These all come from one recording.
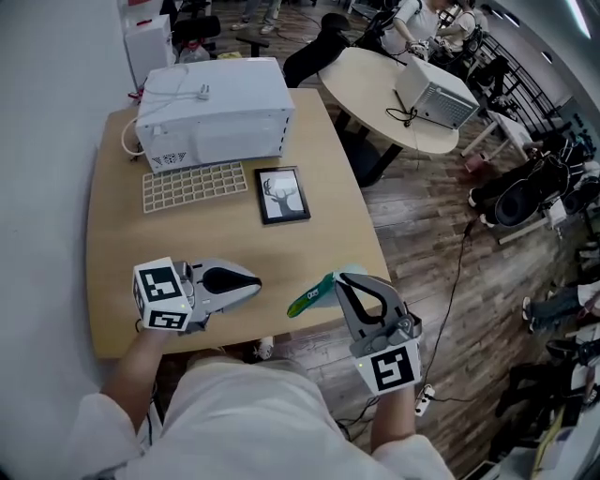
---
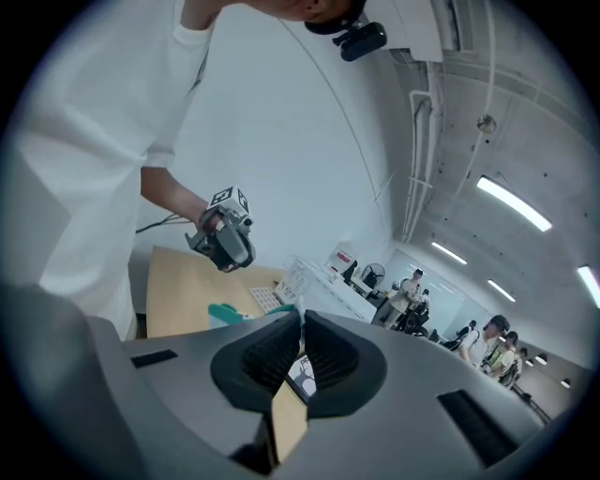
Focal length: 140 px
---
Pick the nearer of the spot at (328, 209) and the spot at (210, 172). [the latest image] The spot at (210, 172)
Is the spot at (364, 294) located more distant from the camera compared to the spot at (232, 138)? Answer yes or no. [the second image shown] Yes
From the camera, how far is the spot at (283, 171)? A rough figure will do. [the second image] Around 89 centimetres
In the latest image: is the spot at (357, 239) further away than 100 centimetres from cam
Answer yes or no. Yes
